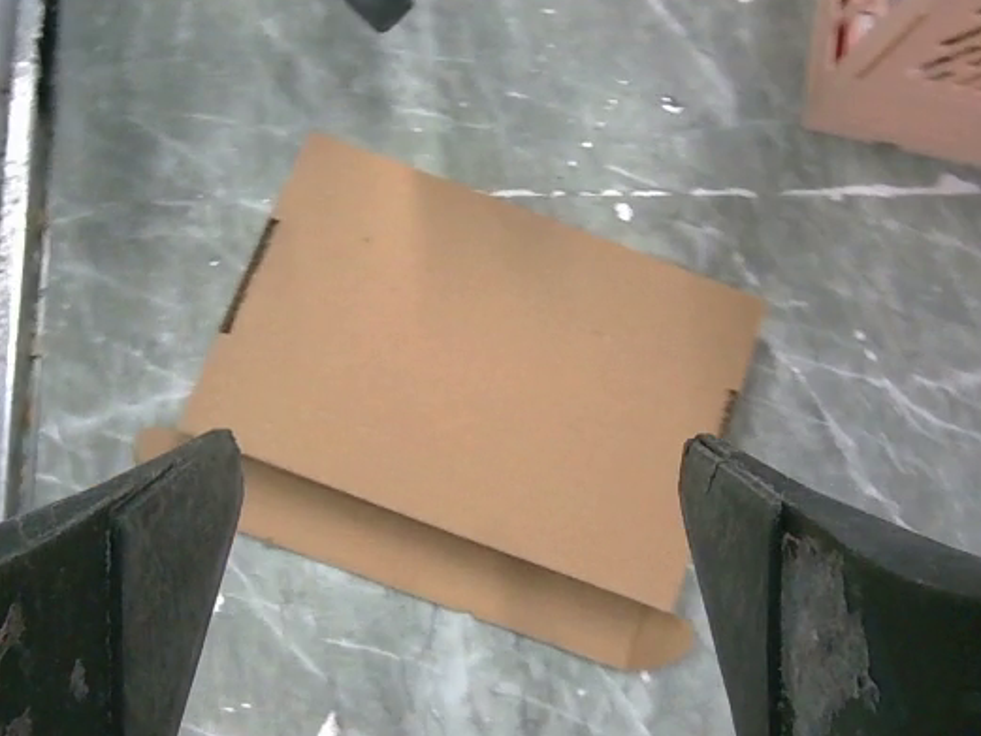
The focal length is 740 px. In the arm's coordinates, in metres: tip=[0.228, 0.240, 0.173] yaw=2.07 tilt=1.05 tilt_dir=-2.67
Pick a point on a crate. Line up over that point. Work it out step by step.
Crate: pixel (946, 32)
Spot straight below the gripper: (460, 461)
Gap right in the picture ≈ 0.185 m
Gap up in the picture ≈ 0.163 m
Picture right, in the arm's axes = (cos(yaw), sin(yaw)) = (cos(2.07), sin(2.07)) = (-0.479, 0.878)
Picture up, in the arm's axes = (-sin(yaw), cos(yaw)) = (-0.878, -0.479)
Move = gap right · picture right + gap up · picture up = 0.185 · (-0.479, 0.878) + 0.163 · (-0.878, -0.479) = (-0.232, 0.084) m
Target = tip + move = (0.228, 0.240) + (-0.232, 0.084) = (-0.004, 0.324) m
Distance to move = √((-0.232)² + 0.084²) = 0.247 m
Lined up already (within 0.02 m)? 0.247 ≥ 0.02, so no
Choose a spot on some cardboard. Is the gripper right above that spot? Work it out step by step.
Cardboard: pixel (464, 386)
Spot straight below the gripper: (460, 461)
Gap right in the picture ≈ 0.001 m
Gap up in the picture ≈ 0.029 m
Picture right, in the arm's axes = (cos(yaw), sin(yaw)) = (cos(2.07), sin(2.07)) = (-0.479, 0.878)
Picture up, in the arm's axes = (-sin(yaw), cos(yaw)) = (-0.878, -0.479)
Move = gap right · picture right + gap up · picture up = 0.001 · (-0.479, 0.878) + 0.029 · (-0.878, -0.479) = (-0.026, -0.013) m
Target = tip + move = (0.228, 0.240) + (-0.026, -0.013) = (0.202, 0.227) m
Distance to move = √((-0.026)² + (-0.013)²) = 0.029 m
Lined up (within 0.02 m)? 0.029 ≥ 0.02, so no
